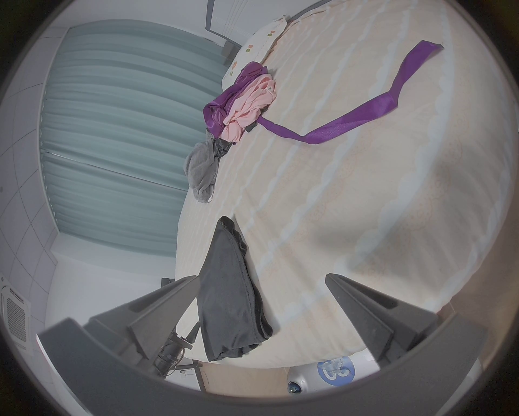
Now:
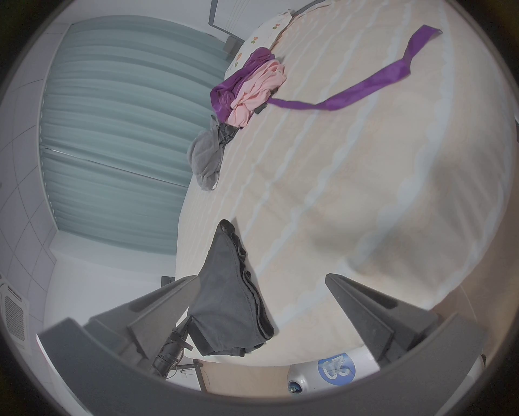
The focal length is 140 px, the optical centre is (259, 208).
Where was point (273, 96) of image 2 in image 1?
[263, 115]
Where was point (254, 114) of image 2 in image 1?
[245, 131]
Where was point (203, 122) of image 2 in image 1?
[201, 127]
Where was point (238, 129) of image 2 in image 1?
[231, 144]
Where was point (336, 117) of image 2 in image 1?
[315, 152]
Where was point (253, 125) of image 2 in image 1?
[244, 143]
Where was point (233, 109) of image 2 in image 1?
[225, 125]
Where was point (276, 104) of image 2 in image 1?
[264, 125]
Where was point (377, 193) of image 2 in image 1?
[340, 241]
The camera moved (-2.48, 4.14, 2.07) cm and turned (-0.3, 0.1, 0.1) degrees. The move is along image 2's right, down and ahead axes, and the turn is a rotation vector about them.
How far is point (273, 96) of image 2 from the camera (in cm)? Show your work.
Same point in image 1: (263, 115)
Lens distortion: too large to triangulate
Depth ≈ 28.2 cm
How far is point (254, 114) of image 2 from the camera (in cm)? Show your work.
Same point in image 1: (245, 131)
Lens distortion: too large to triangulate
Depth ≈ 35.5 cm
